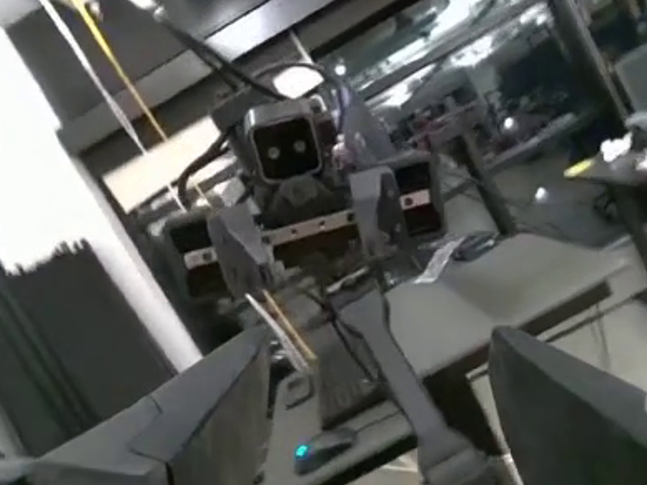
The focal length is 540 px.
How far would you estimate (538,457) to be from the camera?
85mm

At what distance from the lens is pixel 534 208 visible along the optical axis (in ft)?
12.380

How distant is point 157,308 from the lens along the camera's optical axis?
367.6 centimetres

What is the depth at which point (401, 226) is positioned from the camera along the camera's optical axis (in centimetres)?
37.6

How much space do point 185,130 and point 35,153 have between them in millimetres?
970

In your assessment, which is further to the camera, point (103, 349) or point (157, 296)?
point (157, 296)

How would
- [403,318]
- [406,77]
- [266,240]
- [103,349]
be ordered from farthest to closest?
[406,77] → [103,349] → [403,318] → [266,240]

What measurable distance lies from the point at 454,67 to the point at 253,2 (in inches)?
53.80

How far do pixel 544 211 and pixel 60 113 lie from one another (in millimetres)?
3393

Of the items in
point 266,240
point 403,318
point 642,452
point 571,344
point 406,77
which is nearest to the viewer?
point 642,452

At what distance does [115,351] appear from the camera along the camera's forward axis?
3231 millimetres

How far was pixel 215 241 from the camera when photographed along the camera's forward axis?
14.62 inches

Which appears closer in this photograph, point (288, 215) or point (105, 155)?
point (288, 215)

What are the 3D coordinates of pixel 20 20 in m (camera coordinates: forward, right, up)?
(3.584, -1.982, 1.453)

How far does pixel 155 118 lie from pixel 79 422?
3.247 metres

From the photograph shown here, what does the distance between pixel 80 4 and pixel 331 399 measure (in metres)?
2.976

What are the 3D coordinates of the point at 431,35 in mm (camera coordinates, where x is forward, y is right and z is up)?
(3577, 716, 1366)

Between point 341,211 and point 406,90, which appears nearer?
point 341,211

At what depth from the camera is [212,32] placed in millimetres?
3411

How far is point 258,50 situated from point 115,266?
1699 millimetres

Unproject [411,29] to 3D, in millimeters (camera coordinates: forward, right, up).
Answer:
(3580, 584, 1409)

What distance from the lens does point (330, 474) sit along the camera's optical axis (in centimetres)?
94.1

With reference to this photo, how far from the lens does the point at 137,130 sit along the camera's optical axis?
360.0 centimetres
